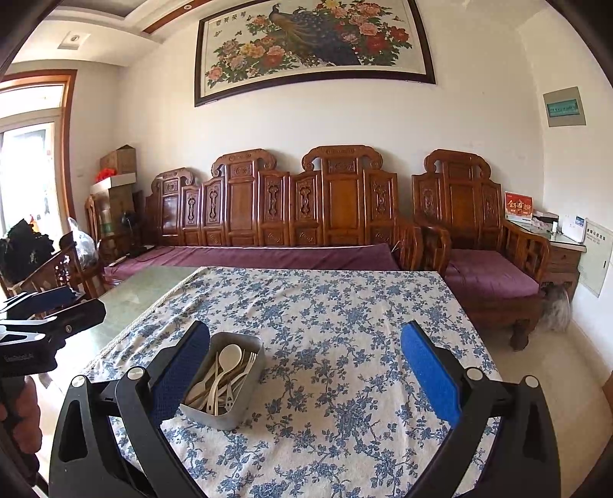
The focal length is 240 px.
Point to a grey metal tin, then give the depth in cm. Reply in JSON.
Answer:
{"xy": [249, 375], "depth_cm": 38.0}

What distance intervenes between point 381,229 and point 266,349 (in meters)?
1.150

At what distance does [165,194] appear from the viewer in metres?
1.749

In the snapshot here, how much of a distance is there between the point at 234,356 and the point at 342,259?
91.6cm

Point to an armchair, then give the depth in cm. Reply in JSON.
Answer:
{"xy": [479, 268], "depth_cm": 97.2}

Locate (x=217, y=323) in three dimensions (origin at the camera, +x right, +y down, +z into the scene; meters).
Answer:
(-0.243, 0.178, 0.605)

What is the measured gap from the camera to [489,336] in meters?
0.855

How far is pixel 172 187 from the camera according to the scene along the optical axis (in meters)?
1.719

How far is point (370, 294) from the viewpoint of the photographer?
2.328 ft

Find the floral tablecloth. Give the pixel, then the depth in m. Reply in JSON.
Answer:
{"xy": [326, 326], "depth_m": 0.578}

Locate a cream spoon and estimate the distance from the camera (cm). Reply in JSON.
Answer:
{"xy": [229, 356], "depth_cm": 45.2}

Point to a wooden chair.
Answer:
(58,268)

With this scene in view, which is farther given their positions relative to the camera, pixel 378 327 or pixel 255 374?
pixel 378 327

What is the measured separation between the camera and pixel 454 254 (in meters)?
1.193

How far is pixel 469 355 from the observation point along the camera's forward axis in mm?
405

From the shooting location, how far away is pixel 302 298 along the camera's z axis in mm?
716

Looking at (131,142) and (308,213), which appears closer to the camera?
(308,213)

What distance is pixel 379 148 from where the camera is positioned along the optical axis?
4.513ft

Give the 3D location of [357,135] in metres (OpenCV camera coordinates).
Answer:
(0.344, -0.815, 1.378)

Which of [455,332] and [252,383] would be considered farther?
[455,332]

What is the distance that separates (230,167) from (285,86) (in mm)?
723

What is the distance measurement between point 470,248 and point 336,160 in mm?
1069
